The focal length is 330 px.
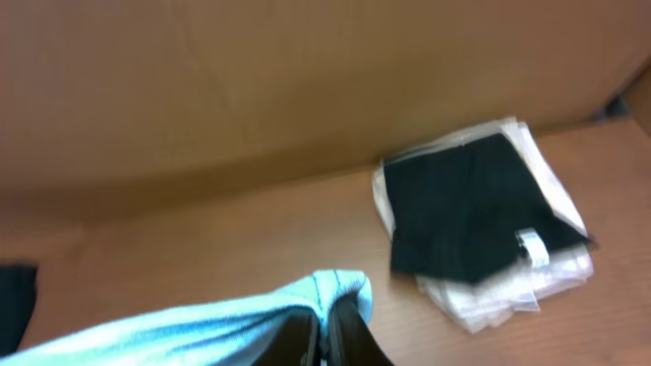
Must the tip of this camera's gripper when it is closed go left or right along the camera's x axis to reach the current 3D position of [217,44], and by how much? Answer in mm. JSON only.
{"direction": "left", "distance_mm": 115}

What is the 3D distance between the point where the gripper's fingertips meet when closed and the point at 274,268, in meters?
0.504

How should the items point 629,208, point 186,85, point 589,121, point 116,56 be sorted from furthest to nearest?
point 589,121 > point 629,208 > point 186,85 > point 116,56

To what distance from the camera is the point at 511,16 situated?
0.402 m

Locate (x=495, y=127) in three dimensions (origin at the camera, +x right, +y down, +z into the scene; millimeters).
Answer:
(279, -87, 530)

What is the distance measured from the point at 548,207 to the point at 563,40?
0.234m

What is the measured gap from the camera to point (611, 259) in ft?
1.629

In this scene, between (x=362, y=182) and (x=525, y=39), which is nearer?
(x=525, y=39)

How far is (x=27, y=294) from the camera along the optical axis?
2.044ft

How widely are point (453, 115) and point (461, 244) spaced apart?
0.233 meters

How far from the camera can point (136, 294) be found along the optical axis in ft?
1.950

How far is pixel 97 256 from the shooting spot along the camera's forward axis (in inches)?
25.54

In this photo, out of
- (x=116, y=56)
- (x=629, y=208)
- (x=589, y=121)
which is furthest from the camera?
(x=589, y=121)

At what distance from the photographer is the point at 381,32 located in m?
0.386

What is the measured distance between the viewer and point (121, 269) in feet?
2.051

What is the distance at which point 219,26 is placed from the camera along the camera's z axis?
0.342 metres

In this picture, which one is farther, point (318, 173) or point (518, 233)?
point (318, 173)

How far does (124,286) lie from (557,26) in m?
0.804

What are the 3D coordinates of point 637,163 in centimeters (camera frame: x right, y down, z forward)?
(54.4, -3.2, 56.7)

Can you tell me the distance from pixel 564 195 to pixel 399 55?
12.17 inches

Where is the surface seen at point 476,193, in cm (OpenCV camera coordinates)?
(21.8, 1.7, 46.7)

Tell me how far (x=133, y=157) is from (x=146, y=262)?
0.228 metres

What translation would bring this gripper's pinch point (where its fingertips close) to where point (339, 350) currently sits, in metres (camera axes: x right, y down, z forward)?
(0.003, -0.005, -0.036)

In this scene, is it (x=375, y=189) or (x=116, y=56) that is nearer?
(x=116, y=56)

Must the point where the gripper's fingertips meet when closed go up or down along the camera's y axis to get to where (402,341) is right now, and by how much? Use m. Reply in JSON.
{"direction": "down", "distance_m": 0.202}

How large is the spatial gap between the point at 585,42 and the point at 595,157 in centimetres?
22.6

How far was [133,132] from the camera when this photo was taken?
1.506 ft
